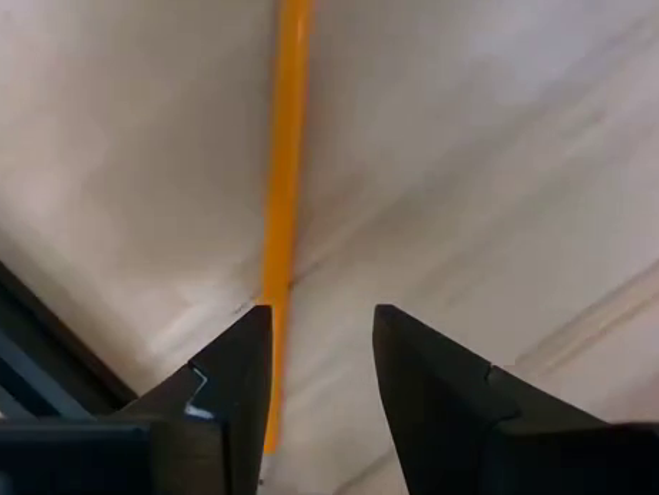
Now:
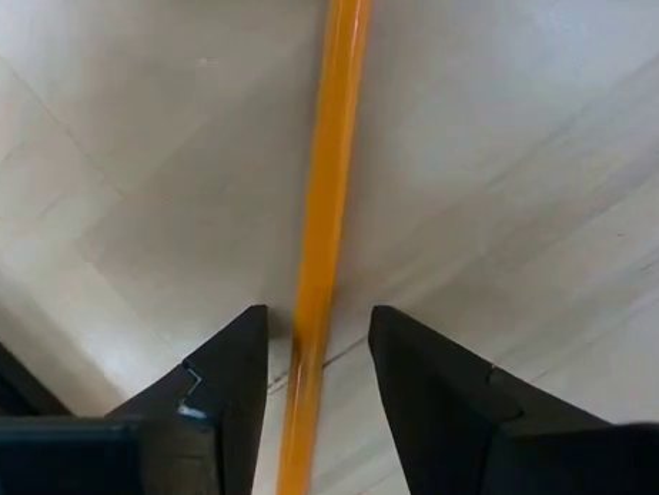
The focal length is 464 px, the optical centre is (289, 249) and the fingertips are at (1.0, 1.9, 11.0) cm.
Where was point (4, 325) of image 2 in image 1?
[46, 287]
